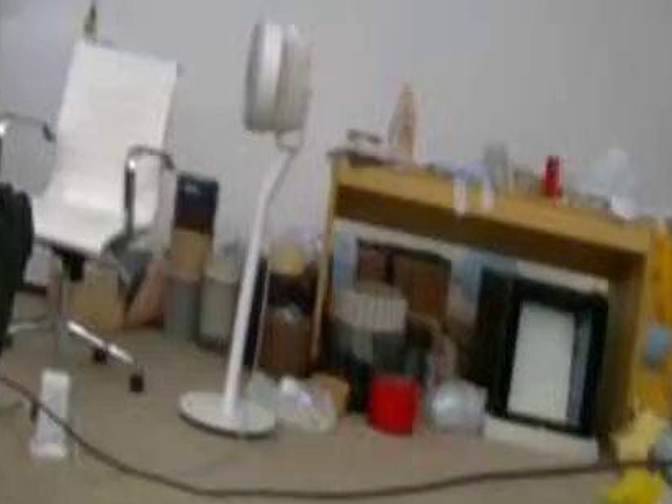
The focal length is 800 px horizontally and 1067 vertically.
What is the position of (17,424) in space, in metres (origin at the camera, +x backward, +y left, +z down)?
(-2.159, 0.878, 0.356)

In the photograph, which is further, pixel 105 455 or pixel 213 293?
pixel 213 293

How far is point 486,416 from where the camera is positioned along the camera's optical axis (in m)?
3.252

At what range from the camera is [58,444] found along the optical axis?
201.0cm

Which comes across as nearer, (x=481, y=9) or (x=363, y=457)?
(x=363, y=457)

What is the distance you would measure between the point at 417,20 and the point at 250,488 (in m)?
2.660

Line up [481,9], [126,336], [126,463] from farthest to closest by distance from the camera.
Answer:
[481,9], [126,336], [126,463]

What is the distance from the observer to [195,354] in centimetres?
338.5

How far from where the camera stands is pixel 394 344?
3.318 metres

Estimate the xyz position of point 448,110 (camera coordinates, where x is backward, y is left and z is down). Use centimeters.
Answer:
(-431.5, -60.9, -57.7)

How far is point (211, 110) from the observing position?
417.5 centimetres

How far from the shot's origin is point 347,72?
424.7 cm

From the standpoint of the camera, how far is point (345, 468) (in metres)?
2.445

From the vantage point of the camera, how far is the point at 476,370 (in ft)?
11.657

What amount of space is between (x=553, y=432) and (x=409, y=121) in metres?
1.119

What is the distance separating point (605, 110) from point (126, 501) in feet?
11.090

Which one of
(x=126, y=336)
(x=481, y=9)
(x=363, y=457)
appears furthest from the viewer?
(x=481, y=9)

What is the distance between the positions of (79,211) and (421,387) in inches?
57.36

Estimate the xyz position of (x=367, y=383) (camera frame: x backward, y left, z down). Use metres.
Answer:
(-3.189, -0.123, 0.390)

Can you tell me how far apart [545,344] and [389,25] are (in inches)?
63.39

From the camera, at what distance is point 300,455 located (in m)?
2.472

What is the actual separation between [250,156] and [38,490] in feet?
8.315

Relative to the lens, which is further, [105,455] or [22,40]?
[22,40]
